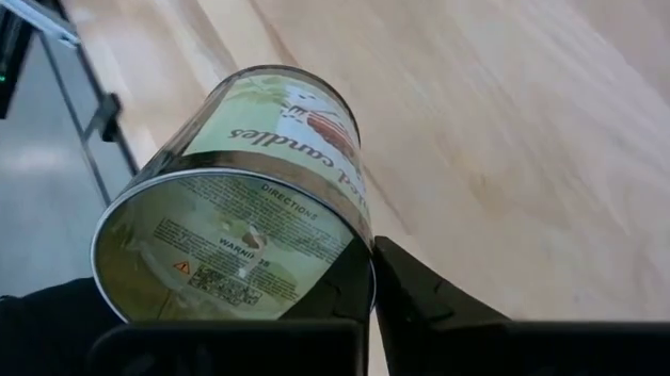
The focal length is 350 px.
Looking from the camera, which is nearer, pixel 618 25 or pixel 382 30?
pixel 618 25

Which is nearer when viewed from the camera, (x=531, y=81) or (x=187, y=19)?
(x=531, y=81)

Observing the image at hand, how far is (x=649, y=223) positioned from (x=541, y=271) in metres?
0.053

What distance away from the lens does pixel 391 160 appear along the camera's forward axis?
9.03 inches

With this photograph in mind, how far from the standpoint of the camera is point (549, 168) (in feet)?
0.597

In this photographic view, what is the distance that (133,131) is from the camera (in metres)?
0.391

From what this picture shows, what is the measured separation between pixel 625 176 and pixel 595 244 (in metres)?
0.036

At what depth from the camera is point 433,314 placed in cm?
6.0

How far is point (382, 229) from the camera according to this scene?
237 mm

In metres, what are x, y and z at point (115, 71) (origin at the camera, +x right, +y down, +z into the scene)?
(-0.257, -0.136, 0.403)

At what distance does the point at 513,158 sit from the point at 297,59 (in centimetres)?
16.8

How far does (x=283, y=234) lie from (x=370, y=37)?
163 millimetres

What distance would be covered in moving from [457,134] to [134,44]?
0.361m

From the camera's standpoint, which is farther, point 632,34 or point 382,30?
point 382,30

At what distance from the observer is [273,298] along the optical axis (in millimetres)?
124

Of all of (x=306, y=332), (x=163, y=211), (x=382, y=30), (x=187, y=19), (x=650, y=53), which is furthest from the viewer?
(x=187, y=19)

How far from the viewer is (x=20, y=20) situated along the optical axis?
0.502m

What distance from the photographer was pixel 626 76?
0.163 meters

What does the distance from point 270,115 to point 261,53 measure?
20.1 cm

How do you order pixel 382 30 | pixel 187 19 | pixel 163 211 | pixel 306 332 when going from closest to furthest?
pixel 306 332
pixel 163 211
pixel 382 30
pixel 187 19

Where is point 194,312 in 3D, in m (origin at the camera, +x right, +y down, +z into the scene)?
(-0.048, 0.042, 0.116)

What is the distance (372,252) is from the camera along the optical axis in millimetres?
91

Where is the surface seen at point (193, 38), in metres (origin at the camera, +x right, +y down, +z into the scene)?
(-0.133, -0.140, 0.324)
